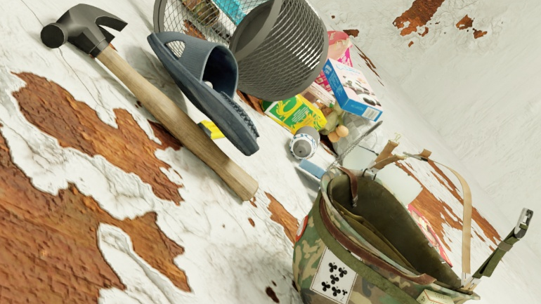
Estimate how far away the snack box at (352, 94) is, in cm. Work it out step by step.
Edge pixels: (334, 59), (368, 120)
Physical span: about 14.1 cm
Span in pixels = sqrt((368 - 334)^2 + (120 - 59)^2) = 70 px
Focal length: about 640 px
Depth = focal length * physical span / span in pixels = 640 * 14.1 / 70 = 128.9 cm
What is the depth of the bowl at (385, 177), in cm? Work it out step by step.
Edge pixels: (349, 153), (417, 197)
Physical span: about 14.8 cm
Span in pixels = sqrt((417 - 349)^2 + (197 - 153)^2) = 81 px
Depth = focal length * physical span / span in pixels = 640 * 14.8 / 81 = 116.9 cm
